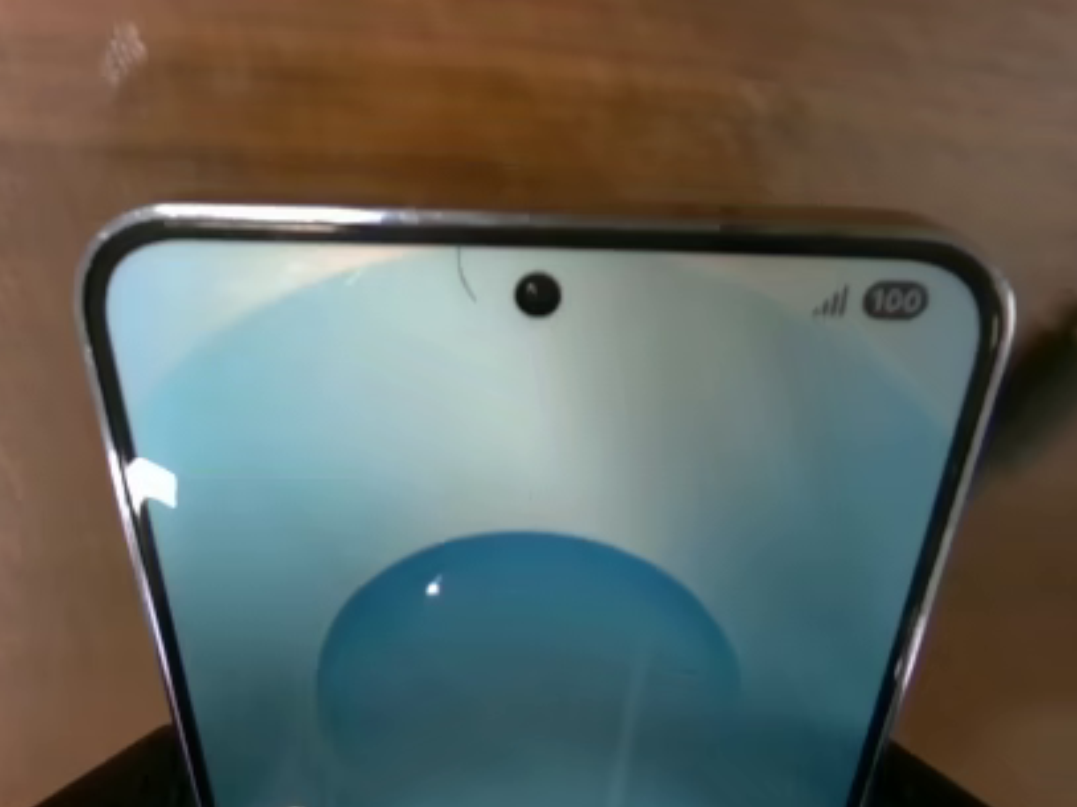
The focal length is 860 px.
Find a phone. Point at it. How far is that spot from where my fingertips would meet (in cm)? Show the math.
Where the fingertips would meet: pixel (522, 774), depth ≈ 9.5 cm
Phone: pixel (543, 459), depth ≈ 7.0 cm
Ahead = object depth − fingertip depth = 7.0 − 9.5 = -2.5 cm
Right of the fingertips ≈ 0.2 cm
Down from the fingertips ≈ -3.5 cm
Straight-line distance = √(ahead² + right² + down²) = √((-2.5)² + 0.2² + (-3.5)²) = 4.3 cm
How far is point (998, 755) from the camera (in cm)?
20.6
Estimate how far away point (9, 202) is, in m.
0.107
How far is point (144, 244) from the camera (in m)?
0.063
